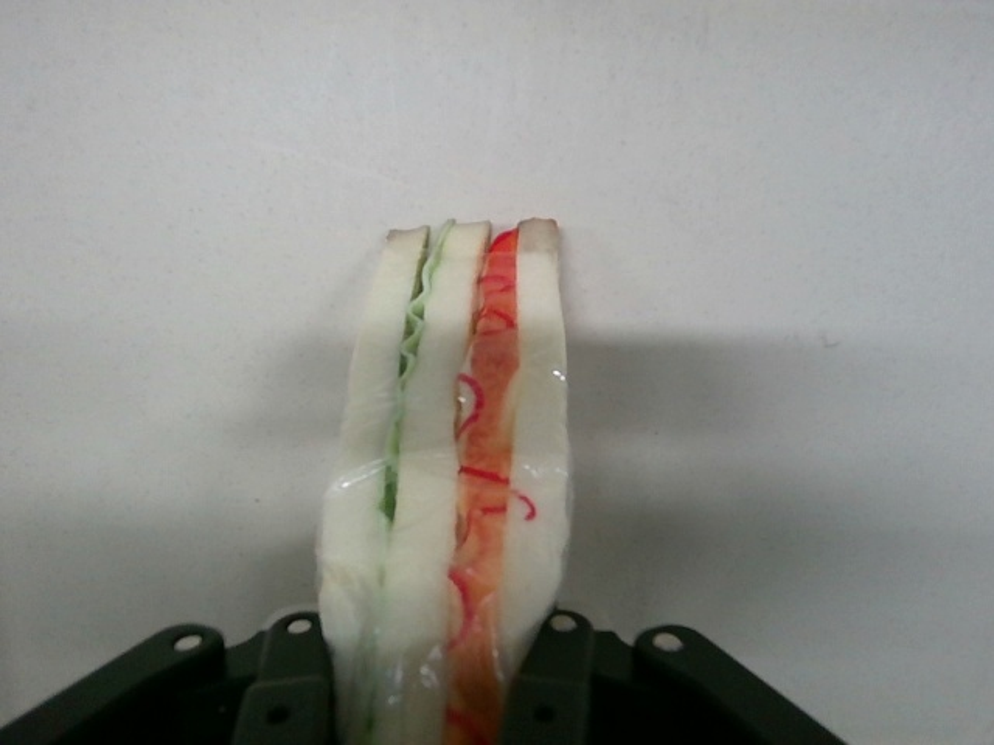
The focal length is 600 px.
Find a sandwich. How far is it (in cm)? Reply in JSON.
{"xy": [452, 467], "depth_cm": 11.9}
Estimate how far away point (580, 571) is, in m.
0.20
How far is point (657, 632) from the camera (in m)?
0.11
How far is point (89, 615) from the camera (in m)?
0.19
